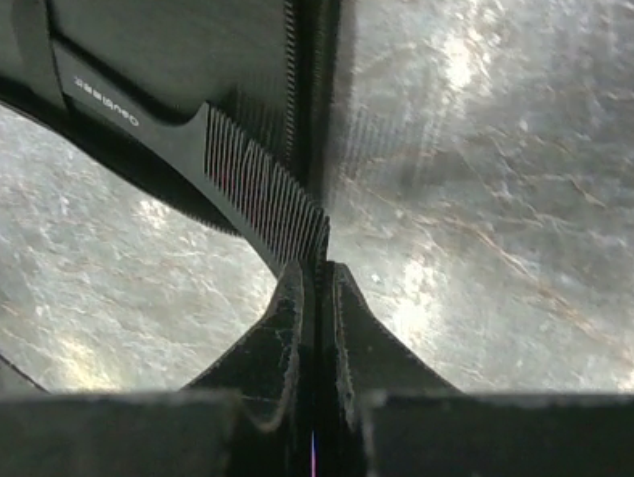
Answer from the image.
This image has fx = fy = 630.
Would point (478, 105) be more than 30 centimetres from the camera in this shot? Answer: No
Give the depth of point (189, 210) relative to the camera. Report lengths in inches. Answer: Approx. 8.1 inches
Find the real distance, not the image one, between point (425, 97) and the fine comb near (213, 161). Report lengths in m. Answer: Approx. 0.067 metres
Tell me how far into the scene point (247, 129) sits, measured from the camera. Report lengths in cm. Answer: Approx. 17.5 centimetres
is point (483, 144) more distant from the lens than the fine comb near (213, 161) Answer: No
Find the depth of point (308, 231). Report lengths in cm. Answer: Approx. 15.9 centimetres
